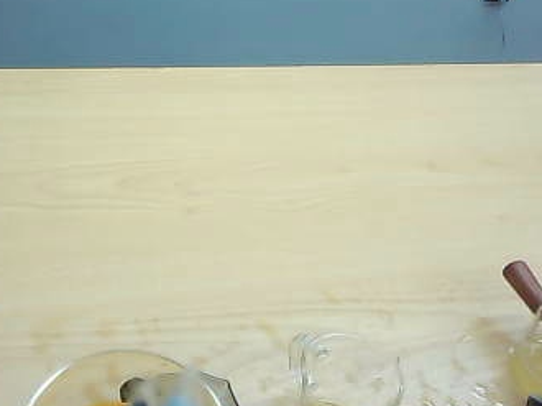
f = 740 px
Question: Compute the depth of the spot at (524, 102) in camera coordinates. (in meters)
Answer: approximately 0.873 meters

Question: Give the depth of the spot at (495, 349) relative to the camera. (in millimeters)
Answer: approximately 566 millimeters

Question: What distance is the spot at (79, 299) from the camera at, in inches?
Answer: approximately 20.6 inches

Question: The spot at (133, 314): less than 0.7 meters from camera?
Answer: yes

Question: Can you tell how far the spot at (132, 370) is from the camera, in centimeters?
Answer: approximately 27.8 centimeters

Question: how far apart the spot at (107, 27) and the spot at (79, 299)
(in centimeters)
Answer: approximately 145.5 centimeters

